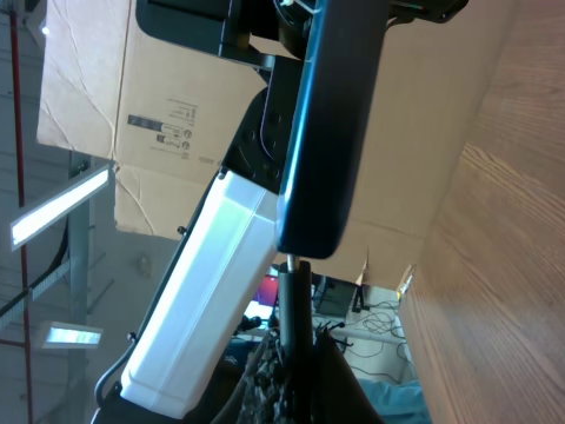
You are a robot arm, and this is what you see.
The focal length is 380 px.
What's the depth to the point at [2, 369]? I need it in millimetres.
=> Maybe 4168 millimetres.
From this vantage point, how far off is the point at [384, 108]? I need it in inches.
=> Somewhere near 29.1 inches.
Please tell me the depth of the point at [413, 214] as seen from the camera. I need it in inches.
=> Roughly 32.0 inches.
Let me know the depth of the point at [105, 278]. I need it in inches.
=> The depth is 193.8 inches.
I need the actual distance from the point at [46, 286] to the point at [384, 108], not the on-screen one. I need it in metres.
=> Around 4.561 metres, point to point.
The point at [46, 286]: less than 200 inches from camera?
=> yes
